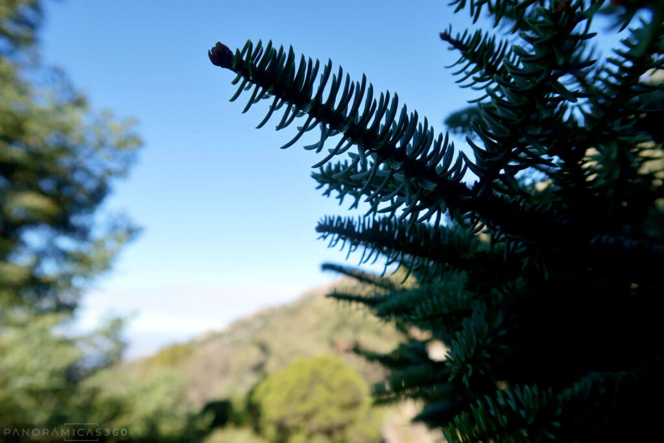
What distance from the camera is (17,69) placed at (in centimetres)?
478

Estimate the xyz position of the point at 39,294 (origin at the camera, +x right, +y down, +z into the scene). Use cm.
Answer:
(-388, 96, 452)

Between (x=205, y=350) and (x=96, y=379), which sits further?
(x=205, y=350)

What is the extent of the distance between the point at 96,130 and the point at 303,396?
5752 mm

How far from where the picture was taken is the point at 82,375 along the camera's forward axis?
4.18m

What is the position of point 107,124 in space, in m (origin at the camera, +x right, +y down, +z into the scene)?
(-3.46, -1.49, 5.25)

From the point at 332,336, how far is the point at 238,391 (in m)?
2.90

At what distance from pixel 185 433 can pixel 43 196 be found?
12.5 feet

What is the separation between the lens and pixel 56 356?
343 centimetres

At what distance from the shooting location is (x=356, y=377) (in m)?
6.79

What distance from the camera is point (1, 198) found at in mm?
4277

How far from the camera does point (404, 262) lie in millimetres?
293

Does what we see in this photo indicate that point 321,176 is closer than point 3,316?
Yes

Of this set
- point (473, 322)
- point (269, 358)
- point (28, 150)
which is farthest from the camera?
point (269, 358)

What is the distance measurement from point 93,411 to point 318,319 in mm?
7209

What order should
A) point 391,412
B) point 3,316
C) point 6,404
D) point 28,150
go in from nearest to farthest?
point 6,404 < point 3,316 < point 28,150 < point 391,412

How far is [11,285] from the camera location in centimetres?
420

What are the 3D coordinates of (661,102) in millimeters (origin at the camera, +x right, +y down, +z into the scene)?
(237, -86, 245)

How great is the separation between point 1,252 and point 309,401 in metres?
5.25

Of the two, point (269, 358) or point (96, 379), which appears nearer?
point (96, 379)

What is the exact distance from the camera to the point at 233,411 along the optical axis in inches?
258

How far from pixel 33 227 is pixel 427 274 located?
6190 mm

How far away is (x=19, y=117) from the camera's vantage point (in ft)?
13.9
